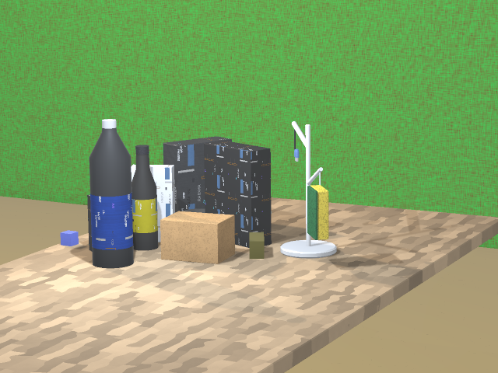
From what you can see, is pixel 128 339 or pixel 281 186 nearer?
pixel 128 339

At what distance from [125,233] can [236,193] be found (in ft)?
1.00

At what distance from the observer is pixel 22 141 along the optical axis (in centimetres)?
748.6

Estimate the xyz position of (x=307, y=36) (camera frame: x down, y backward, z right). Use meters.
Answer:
(-0.660, -6.621, 0.257)

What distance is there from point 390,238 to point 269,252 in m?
0.30

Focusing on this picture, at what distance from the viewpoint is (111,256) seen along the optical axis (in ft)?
10.48

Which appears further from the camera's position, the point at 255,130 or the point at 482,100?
the point at 255,130

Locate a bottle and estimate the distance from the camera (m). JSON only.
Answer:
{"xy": [111, 200], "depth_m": 3.170}

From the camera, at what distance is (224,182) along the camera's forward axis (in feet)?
11.16

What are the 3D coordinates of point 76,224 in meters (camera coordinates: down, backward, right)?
(0.176, -6.921, -0.789)

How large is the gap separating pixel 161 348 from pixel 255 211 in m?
0.78

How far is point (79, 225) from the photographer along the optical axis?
6.90 meters

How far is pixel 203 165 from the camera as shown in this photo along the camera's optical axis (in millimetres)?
3582

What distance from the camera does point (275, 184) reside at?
6.83 meters

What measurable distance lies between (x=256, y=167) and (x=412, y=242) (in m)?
0.39

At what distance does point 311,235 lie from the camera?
318.3cm

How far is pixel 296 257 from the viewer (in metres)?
3.27

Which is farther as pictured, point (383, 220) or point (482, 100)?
point (482, 100)
